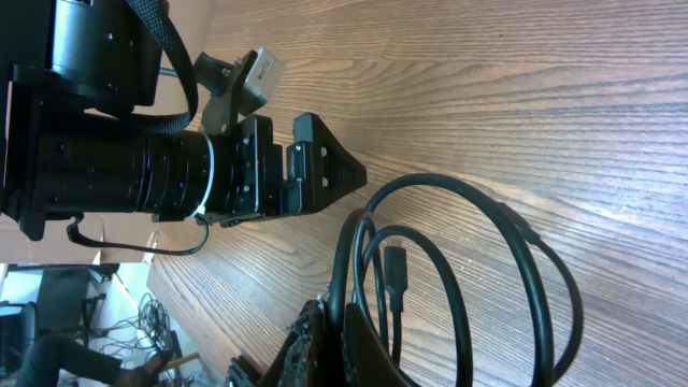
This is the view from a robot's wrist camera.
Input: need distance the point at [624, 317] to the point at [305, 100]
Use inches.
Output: Approximately 18.1 in.
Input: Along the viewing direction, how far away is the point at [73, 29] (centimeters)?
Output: I'd say 15.8 cm.
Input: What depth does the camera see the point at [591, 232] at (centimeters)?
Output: It's about 29.3 cm away.
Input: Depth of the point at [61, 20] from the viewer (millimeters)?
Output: I'd say 157 mm.
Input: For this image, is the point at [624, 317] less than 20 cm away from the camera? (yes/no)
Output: no
